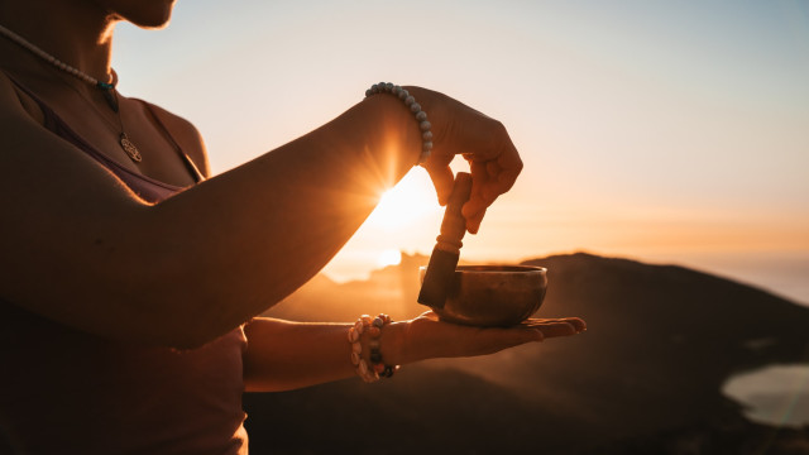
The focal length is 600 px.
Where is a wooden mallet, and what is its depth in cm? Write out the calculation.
Location: (446, 247)
Opposite edges: (430, 306), (467, 172)
Size in pixels = √((467 − 430)² + (306 − 172)²) = 139 px
Actual size ≈ 13.0 cm
Depth = focal length × actual size / size in pixels = 600 × 13.0 / 139 = 56.1 cm
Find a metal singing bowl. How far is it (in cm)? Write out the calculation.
Location: (493, 295)
Opposite edges: (432, 309), (546, 287)
Size in pixels = √((546 − 432)² + (309 − 287)²) = 116 px
Actual size ≈ 10.5 cm
Depth = focal length × actual size / size in pixels = 600 × 10.5 / 116 = 54.3 cm
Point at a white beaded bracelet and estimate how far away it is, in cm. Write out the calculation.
Location: (413, 110)
Opposite edges: (384, 82), (431, 151)
Size in pixels = √((431 − 384)² + (151 − 82)²) = 83 px
Actual size ≈ 5.7 cm
Depth = focal length × actual size / size in pixels = 600 × 5.7 / 83 = 41.2 cm
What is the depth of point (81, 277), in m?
0.309
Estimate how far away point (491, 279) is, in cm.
53.9
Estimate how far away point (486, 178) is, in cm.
55.3
